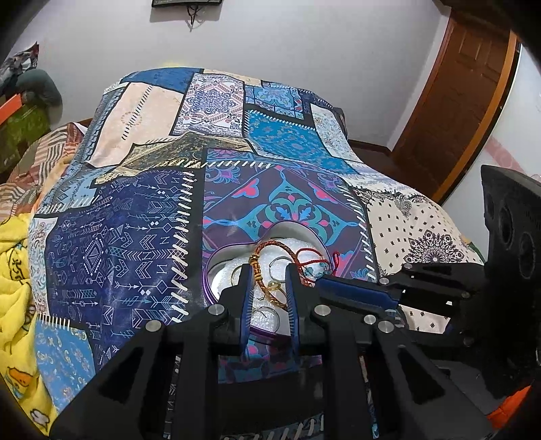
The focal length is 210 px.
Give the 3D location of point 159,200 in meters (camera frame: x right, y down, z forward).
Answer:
(-0.114, -0.018, 0.189)

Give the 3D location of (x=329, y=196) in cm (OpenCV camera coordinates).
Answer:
(7.3, -2.7, 25.4)

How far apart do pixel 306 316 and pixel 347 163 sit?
0.497 metres

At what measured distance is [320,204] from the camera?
23.6 cm

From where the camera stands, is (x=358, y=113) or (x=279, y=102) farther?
(x=358, y=113)

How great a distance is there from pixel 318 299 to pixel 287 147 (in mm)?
429

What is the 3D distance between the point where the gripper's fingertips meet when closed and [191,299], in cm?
6.7

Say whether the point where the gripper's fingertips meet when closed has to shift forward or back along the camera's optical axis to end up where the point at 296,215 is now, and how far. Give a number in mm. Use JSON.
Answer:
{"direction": "forward", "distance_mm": 86}

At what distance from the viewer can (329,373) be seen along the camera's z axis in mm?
49

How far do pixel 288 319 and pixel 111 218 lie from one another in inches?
7.27

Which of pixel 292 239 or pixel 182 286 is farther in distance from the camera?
pixel 292 239

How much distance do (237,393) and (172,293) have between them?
89 millimetres

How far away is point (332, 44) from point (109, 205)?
5.199 feet

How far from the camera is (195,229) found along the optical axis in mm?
174

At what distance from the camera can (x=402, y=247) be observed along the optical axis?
0.827 feet

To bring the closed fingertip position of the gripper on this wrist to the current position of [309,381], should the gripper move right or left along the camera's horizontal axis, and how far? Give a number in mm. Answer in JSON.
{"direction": "right", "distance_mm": 29}

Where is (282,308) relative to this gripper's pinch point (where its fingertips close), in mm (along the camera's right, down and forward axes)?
(8, 28, 4)

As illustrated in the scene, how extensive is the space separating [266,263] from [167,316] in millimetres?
87

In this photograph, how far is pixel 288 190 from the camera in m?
0.235

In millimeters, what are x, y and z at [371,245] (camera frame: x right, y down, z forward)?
(124, 33, 236)

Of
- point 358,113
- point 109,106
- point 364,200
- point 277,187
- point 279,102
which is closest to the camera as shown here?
point 277,187

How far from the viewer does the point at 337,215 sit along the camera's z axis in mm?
234

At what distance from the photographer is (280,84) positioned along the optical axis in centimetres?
63.8

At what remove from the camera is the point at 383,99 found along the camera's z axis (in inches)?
57.40

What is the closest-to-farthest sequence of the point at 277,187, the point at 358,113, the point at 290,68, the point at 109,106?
the point at 277,187 → the point at 109,106 → the point at 290,68 → the point at 358,113

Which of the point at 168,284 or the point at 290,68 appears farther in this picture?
the point at 290,68

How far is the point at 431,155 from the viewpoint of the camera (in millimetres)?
1413
